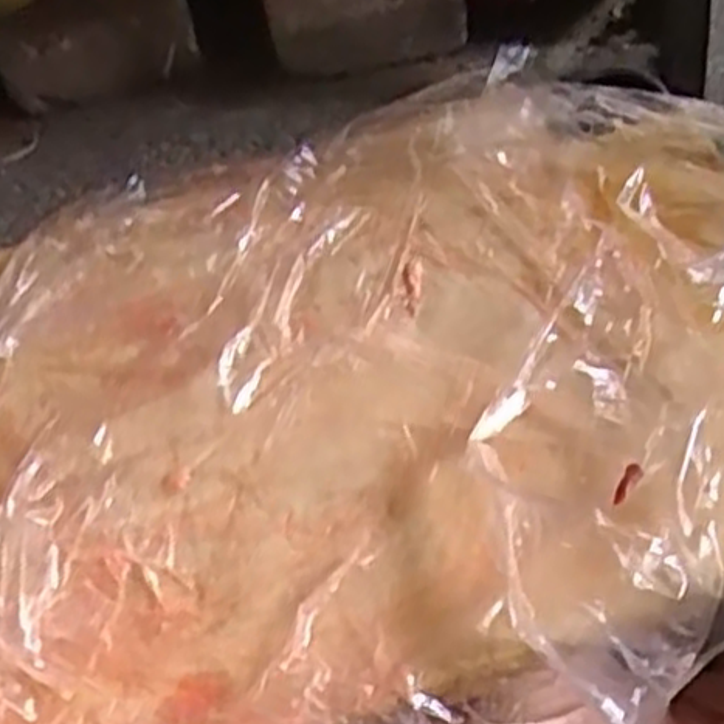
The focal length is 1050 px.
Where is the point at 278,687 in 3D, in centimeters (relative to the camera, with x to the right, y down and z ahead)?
(-2.3, 9.1, 29.3)

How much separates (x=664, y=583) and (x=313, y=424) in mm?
130

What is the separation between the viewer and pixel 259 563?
0.33m

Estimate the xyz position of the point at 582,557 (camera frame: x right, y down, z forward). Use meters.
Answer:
(0.059, 0.052, 0.273)

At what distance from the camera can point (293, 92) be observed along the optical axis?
668 millimetres

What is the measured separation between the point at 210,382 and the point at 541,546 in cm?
14.1

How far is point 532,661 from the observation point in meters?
0.29

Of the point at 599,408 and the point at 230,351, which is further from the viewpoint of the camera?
the point at 230,351

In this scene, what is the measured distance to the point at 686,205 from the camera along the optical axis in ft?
1.26

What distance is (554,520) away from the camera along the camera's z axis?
28.1 cm

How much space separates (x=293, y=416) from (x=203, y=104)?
0.40 metres

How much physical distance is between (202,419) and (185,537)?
46 millimetres

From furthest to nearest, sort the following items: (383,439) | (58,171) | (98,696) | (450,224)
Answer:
(58,171) > (450,224) > (383,439) > (98,696)

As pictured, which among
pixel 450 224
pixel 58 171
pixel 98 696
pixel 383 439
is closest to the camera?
pixel 98 696

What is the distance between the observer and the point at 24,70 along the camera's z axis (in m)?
0.69

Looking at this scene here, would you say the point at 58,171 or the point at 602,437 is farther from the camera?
the point at 58,171

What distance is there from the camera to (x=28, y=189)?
67.0cm

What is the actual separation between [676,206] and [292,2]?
0.37 metres

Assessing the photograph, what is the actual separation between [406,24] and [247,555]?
44.1 centimetres

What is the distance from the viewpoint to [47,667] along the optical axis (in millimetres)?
311

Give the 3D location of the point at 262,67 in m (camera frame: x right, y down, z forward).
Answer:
(-0.061, -0.186, 0.687)

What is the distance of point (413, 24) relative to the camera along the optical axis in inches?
26.34
